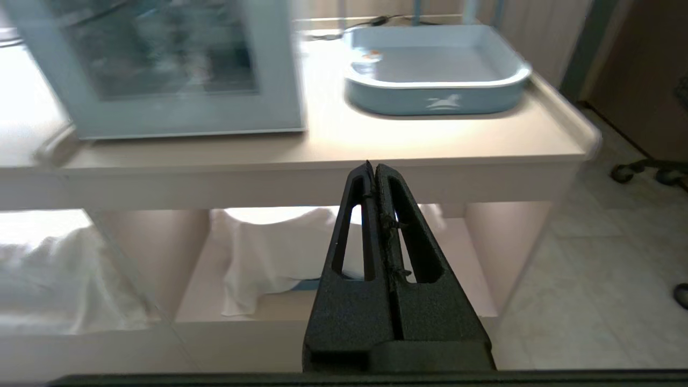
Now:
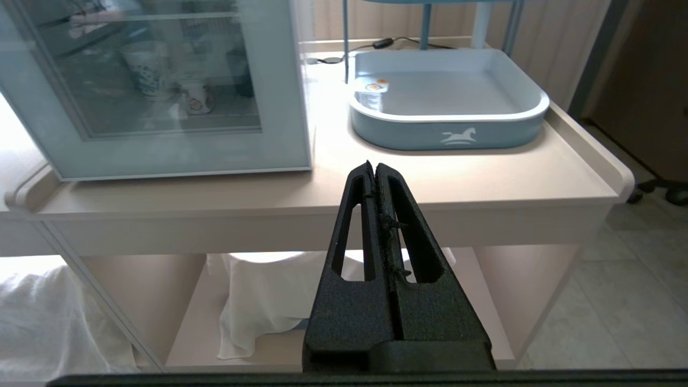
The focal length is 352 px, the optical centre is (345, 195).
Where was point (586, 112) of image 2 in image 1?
[583, 95]
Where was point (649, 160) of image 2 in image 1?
[641, 142]
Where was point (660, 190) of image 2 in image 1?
[650, 170]
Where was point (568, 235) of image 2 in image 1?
[541, 192]
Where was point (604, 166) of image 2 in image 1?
[574, 128]
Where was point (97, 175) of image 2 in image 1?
[113, 135]
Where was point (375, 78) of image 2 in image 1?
[370, 50]
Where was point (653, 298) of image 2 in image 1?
[637, 271]
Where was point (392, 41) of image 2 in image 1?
[387, 19]
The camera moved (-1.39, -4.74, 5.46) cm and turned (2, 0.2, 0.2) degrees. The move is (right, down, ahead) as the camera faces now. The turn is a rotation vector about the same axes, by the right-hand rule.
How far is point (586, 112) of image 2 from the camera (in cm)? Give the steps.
In image 1: (583, 95)
Lens distortion: small
Corrected for the turn = (583, 95) rotated by (-2, -0.2, -0.2) degrees = (579, 108)
Parallax in x = 579 - 586 = -7 px, too small to triangulate
Estimated depth ≈ 232.2 cm
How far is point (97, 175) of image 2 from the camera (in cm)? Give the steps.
In image 1: (113, 135)
Lens distortion: small
Corrected for the turn = (113, 135) rotated by (-2, -0.2, -0.2) degrees = (112, 148)
Parallax in y = 148 - 175 = -27 px
Pixels from centre = 148 - 195 = -47 px
Depth = (focal length × move down - pixels from centre × move ahead) / parallax = (352 × (-4.74) - (-47) × 5.46) / (-27) = (-1668.48 - (-256.62)) / (-27) = -1411.86 / (-27) = 52.3 cm
